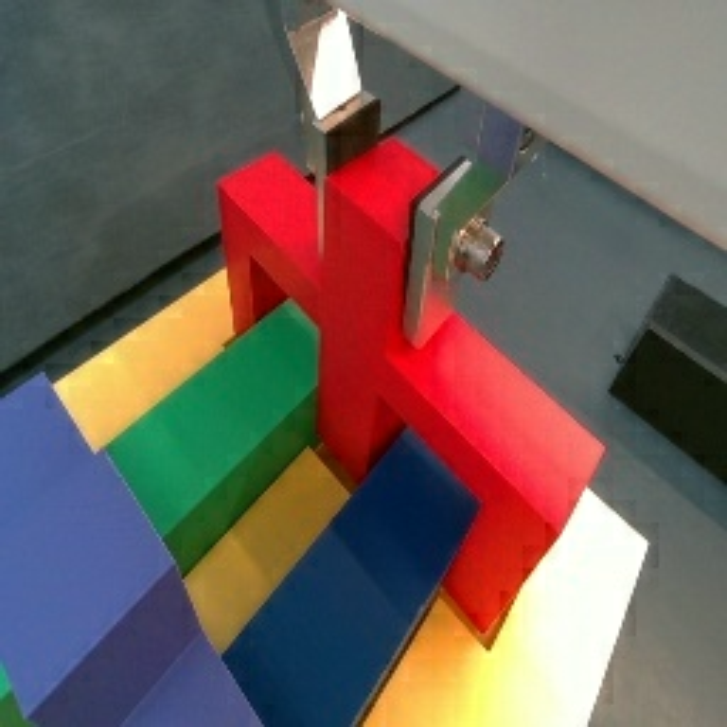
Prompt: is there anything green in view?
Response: Yes, there is.

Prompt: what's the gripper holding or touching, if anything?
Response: Its metal fingers are on either side of the red block's middle section, and it looks to be gripping it.

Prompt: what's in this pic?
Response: A wrist-camera view of metal gripper fingers at a red three-pronged block, with blue, green, yellow and purplish-blue pieces around it on a grey surface.

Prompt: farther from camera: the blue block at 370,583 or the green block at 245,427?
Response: The green block

